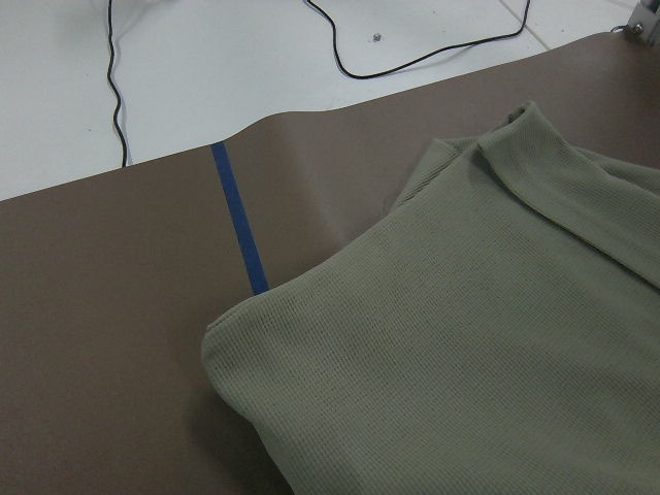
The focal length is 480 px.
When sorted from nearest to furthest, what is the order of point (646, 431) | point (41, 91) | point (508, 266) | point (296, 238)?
point (646, 431) → point (508, 266) → point (296, 238) → point (41, 91)

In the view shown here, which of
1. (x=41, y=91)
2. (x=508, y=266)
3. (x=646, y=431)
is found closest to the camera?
(x=646, y=431)

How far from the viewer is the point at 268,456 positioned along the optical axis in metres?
0.248

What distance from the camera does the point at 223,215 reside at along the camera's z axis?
33.4 cm

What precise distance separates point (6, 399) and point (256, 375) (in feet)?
0.470

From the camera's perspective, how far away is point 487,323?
0.279m

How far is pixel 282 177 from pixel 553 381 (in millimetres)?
218

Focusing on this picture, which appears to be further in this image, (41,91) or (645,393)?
(41,91)

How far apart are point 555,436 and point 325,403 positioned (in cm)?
11.8

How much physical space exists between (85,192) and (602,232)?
359 millimetres

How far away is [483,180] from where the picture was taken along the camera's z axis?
0.337 meters

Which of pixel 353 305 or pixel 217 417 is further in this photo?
pixel 353 305

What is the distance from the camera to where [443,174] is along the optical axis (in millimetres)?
342

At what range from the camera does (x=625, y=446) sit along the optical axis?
0.238 meters

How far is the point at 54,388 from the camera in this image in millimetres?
273

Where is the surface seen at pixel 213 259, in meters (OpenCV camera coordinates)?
(-0.076, 0.006, 0.314)

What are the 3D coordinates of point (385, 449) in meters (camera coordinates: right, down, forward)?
(0.028, 0.101, 0.244)

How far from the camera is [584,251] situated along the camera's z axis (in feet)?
0.993

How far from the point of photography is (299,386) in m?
0.263

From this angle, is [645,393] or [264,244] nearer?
[645,393]

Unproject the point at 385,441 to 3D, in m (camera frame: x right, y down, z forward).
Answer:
(0.028, 0.098, 0.246)

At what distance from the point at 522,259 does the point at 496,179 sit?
0.065m

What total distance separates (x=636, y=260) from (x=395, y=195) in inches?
6.15
